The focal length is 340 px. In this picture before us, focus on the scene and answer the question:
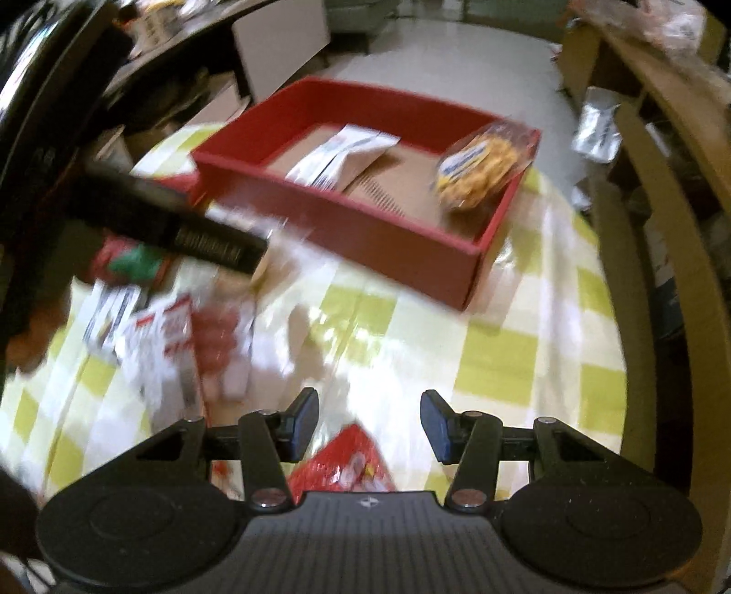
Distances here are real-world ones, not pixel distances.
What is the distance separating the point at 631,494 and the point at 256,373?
23.1 centimetres

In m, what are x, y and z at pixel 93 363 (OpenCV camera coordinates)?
(-0.265, 0.045, 0.246)

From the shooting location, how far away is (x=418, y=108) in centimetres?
30.3

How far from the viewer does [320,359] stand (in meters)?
0.235

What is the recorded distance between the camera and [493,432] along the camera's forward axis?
0.081 meters

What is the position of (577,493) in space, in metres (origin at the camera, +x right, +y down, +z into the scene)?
(0.040, 0.034, 0.050)

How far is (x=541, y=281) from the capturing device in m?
0.252

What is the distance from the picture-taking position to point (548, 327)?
0.231 m

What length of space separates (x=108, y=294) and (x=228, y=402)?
0.594ft

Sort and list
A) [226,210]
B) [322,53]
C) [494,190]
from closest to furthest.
[494,190]
[226,210]
[322,53]

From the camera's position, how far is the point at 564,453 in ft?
0.234

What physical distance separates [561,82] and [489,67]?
1.083ft

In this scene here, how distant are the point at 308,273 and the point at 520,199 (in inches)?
8.63

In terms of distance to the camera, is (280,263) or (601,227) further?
(601,227)

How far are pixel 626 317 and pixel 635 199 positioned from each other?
0.879 ft

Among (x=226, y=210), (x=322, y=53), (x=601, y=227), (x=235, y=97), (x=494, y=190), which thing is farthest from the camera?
(x=322, y=53)

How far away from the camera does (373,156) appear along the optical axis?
1.030 ft

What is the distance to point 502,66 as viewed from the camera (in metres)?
1.069

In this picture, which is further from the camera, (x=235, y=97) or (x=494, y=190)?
(x=235, y=97)

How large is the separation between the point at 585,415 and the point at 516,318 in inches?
3.70

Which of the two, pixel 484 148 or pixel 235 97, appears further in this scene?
pixel 235 97

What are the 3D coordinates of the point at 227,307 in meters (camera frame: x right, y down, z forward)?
(-0.111, -0.007, 0.250)

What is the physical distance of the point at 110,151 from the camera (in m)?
0.417
